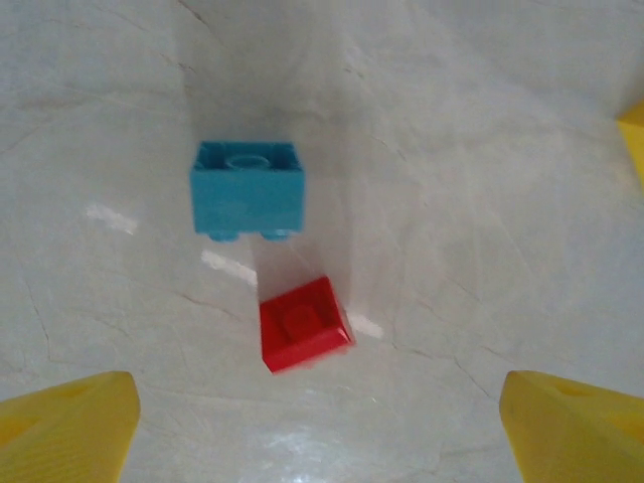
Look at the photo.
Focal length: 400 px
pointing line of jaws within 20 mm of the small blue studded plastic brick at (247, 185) No.
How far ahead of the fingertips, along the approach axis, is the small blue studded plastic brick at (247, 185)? 1.5 in along the approach axis.
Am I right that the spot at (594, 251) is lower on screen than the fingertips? No.
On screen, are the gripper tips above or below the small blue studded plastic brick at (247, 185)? In the picture, the gripper tips are below the small blue studded plastic brick at (247, 185).
